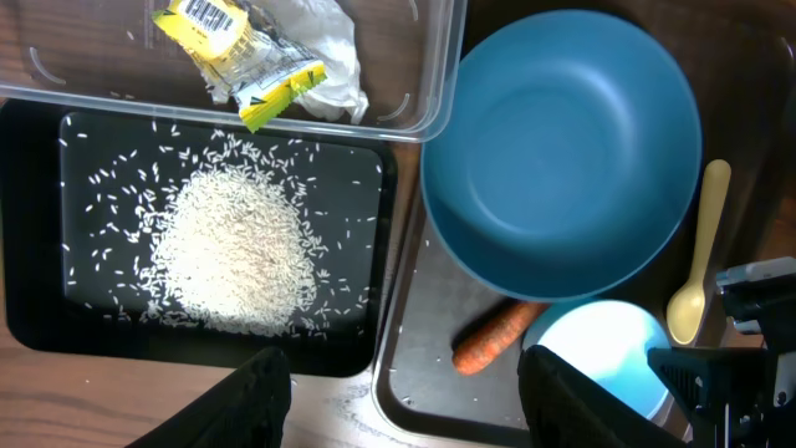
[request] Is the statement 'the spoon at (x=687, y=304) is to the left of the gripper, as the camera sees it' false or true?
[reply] false
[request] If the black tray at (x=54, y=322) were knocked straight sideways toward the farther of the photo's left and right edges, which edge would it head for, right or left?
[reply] right
